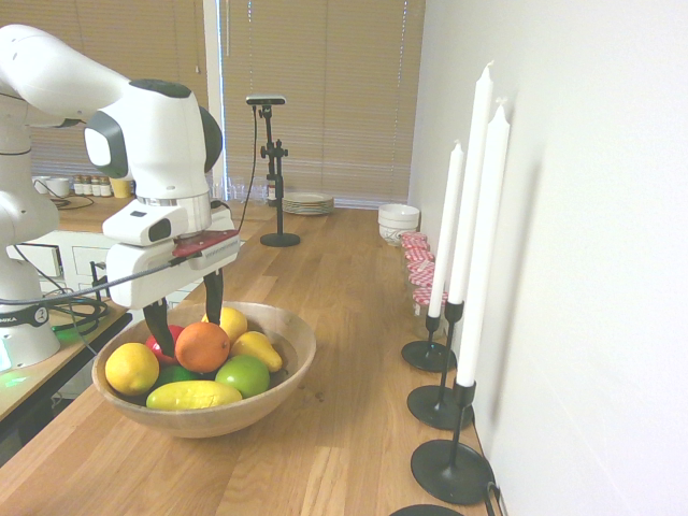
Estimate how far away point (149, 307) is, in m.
0.540
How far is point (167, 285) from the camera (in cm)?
53.8
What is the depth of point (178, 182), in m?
0.505
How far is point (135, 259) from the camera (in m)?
0.481
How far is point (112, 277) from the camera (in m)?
0.492
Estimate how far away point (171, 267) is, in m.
0.539
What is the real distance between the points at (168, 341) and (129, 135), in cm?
26.5
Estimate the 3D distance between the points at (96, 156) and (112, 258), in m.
0.145
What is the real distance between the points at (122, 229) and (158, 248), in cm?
4.5
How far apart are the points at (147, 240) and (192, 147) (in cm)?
12.1
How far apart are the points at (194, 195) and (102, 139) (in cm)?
12.4
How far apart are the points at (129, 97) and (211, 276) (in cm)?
25.8
